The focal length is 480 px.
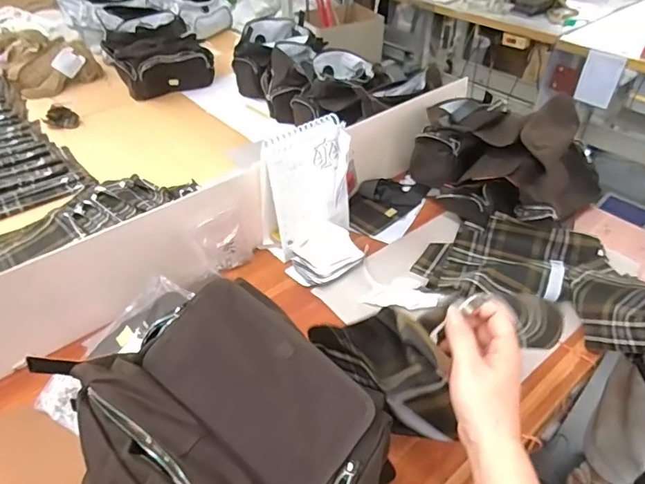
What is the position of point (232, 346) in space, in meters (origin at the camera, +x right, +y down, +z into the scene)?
(-0.094, 0.108, 0.497)

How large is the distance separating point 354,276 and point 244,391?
0.462 metres

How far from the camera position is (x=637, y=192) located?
7.319 feet

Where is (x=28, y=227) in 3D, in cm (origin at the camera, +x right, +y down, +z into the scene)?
(-61.9, -3.0, 100.5)

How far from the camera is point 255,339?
0.500 metres

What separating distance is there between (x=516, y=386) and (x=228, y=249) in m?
0.626

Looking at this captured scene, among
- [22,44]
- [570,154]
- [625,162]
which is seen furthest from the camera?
[625,162]

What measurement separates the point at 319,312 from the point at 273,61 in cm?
84.7

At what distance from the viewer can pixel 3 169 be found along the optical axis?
3.868ft

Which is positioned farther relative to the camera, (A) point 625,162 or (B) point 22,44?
(A) point 625,162

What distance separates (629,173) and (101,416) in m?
2.480

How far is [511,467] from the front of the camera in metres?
0.346

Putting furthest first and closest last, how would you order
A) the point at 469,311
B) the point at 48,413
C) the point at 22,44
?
the point at 22,44 > the point at 48,413 > the point at 469,311

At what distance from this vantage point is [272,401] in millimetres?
478

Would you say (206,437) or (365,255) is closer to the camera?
(206,437)

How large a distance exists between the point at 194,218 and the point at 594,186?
0.877 metres

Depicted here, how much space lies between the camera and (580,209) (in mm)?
1036

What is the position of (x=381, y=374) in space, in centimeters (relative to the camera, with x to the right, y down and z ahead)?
(5.8, 13.0, 46.7)

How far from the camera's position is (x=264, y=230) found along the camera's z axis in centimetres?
96.7

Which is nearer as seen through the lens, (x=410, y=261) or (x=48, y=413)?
(x=48, y=413)

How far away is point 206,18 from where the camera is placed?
5.939 feet

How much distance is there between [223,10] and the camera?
6.157 feet

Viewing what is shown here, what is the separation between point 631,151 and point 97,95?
2282mm
